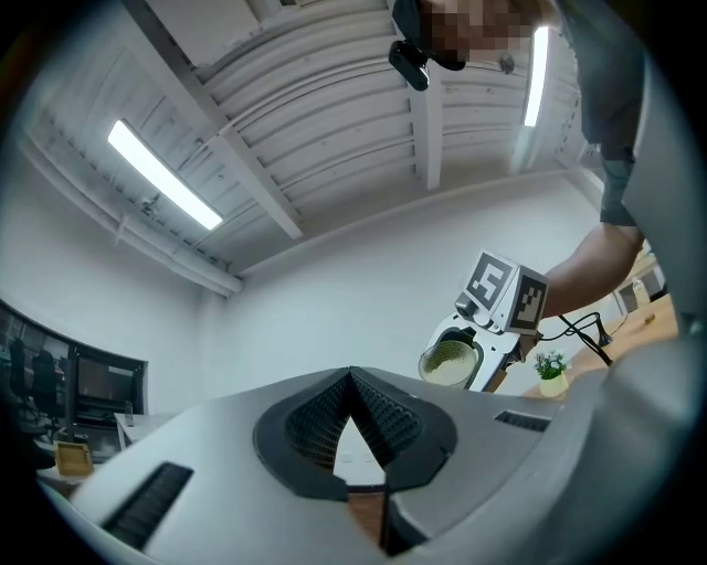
Between the cup @ (451, 361) and the spot at (362, 233), which is at greater depth?

spot at (362, 233)

I'm trying to tell which is farther from the camera, the spot at (294, 196) or the spot at (376, 331).

spot at (294, 196)

Is it the case that the spot at (378, 304) is closer to the camera than the spot at (239, 243)?

Yep.

What's the depth of the spot at (210, 344) in this frame in centimetres? Just the number.

159

